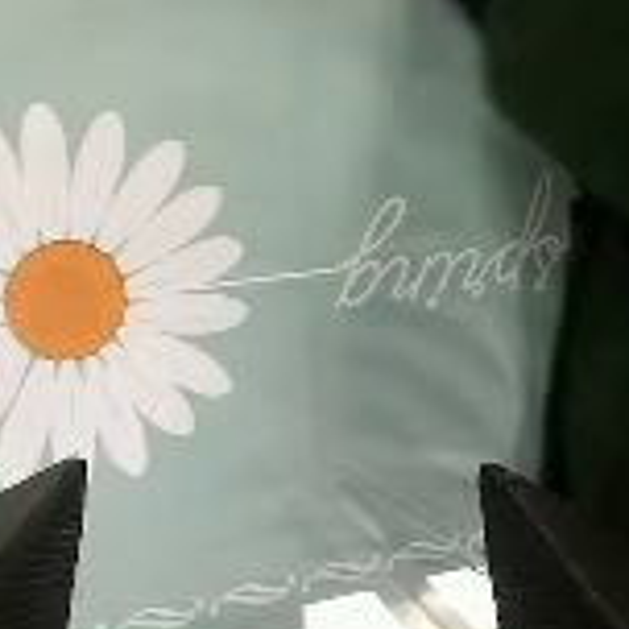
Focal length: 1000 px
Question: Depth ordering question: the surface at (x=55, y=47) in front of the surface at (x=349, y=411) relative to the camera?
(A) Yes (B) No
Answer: A

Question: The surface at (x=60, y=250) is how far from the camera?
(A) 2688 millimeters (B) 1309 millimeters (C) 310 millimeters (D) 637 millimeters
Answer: C

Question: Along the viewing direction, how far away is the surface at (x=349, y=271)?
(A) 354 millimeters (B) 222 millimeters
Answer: A

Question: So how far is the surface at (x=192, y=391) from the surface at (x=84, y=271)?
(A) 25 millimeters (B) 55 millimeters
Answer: B

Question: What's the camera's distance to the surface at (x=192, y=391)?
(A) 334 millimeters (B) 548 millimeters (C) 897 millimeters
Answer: A

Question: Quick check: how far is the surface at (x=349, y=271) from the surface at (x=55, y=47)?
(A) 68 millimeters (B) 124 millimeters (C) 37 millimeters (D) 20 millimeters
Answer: B

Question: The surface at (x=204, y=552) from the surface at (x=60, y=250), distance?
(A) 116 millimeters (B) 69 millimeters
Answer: A

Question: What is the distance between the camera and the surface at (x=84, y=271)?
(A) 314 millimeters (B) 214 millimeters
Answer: A

